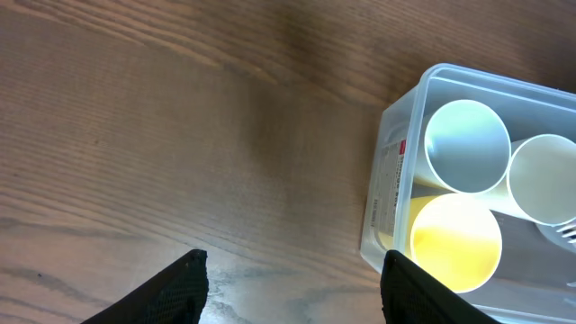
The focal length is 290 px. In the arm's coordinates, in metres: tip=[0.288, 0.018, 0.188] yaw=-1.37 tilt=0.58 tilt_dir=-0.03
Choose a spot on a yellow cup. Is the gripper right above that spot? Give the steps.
Yellow cup: at (454, 242)
Where the gripper would land: (257, 218)
Gap right in the picture ≈ 0.160 m
Gap up in the picture ≈ -0.015 m
Picture right, in the arm's axes = (cos(yaw), sin(yaw)) = (cos(-1.37), sin(-1.37)) = (0.199, -0.980)
Picture up, in the arm's axes = (-sin(yaw), cos(yaw)) = (0.980, 0.199)
Move = gap right × picture right + gap up × picture up = 0.160 × (0.199, -0.980) + (-0.015) × (0.980, 0.199) = (0.017, -0.160) m
Goal = tip + move = (0.288, 0.018) + (0.017, -0.160) = (0.305, -0.142) m
Distance to move = √(0.017² + (-0.160)²) = 0.161 m
Lined up (within 0.02 m)? 0.161 ≥ 0.02, so no
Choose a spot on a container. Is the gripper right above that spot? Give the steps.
Container: at (526, 295)
Where the gripper would land: (257, 218)
Gap right in the picture ≈ 0.300 m
Gap up in the picture ≈ -0.086 m
Picture right, in the arm's axes = (cos(yaw), sin(yaw)) = (cos(-1.37), sin(-1.37)) = (0.199, -0.980)
Picture up, in the arm's axes = (-sin(yaw), cos(yaw)) = (0.980, 0.199)
Move = gap right × picture right + gap up × picture up = 0.300 × (0.199, -0.980) + (-0.086) × (0.980, 0.199) = (-0.025, -0.311) m
Goal = tip + move = (0.288, 0.018) + (-0.025, -0.311) = (0.263, -0.293) m
Distance to move = √((-0.025)² + (-0.311)²) = 0.312 m
Lined up (within 0.02 m)? 0.312 ≥ 0.02, so no
